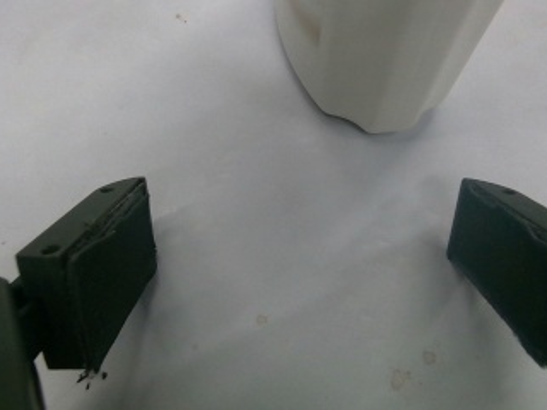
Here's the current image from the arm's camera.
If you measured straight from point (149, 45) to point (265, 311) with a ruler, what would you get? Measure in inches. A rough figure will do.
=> about 4 in
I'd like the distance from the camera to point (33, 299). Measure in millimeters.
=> about 61 mm
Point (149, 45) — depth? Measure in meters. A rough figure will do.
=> about 0.14 m
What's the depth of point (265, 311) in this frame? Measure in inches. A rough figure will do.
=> about 4 in
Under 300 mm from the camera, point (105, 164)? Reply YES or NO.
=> YES
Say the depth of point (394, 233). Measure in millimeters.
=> about 106 mm
